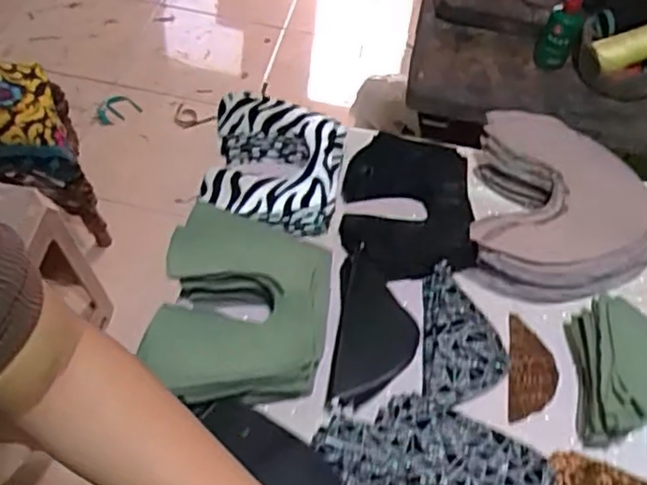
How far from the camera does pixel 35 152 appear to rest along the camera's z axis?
1274 mm

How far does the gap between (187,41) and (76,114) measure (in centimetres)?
47.3

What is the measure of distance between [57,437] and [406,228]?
0.408 metres

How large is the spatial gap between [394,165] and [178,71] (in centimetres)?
146.9

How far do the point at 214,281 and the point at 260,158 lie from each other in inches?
7.45

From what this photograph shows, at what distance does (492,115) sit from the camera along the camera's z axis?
2.352 ft

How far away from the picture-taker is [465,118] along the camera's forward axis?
2.777 feet

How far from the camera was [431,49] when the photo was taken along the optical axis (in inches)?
35.26

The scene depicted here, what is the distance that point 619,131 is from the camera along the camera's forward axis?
83.3 cm

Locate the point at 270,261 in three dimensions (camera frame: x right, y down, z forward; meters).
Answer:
(-0.048, 0.017, 0.608)

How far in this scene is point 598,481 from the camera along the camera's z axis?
0.534 meters

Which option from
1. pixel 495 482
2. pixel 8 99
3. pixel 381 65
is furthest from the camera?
pixel 381 65

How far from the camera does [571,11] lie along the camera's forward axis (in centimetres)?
82.5

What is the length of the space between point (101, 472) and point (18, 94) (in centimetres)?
113.6

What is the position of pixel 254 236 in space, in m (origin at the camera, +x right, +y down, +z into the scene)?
(-0.064, -0.006, 0.633)

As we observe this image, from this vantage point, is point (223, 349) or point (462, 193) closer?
point (223, 349)

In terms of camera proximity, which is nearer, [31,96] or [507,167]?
[507,167]

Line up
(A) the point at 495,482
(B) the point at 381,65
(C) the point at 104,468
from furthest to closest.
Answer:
1. (B) the point at 381,65
2. (A) the point at 495,482
3. (C) the point at 104,468

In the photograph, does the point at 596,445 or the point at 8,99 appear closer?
the point at 596,445

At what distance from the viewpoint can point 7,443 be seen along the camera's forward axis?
4.086 feet

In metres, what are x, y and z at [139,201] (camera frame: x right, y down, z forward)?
(-0.444, -0.098, 1.630)

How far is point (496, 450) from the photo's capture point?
544 mm

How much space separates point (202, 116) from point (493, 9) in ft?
3.321
